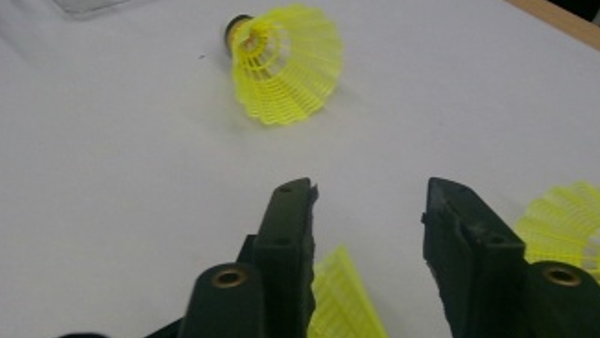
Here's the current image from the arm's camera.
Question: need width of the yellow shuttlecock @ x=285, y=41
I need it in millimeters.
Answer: 62mm

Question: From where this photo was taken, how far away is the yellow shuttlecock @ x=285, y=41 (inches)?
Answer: 9.4in

